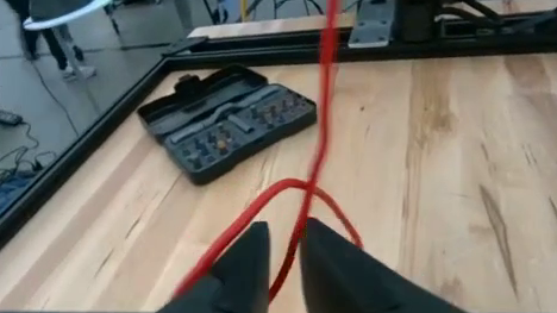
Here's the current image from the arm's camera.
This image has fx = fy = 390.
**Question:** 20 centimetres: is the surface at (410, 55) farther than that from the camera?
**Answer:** Yes

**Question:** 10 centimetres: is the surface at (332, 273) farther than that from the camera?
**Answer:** No

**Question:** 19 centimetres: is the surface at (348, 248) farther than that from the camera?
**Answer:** No

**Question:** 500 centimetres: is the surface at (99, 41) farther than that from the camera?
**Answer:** No

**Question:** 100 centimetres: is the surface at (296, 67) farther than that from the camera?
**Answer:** No

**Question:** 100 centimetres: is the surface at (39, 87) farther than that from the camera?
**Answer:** Yes

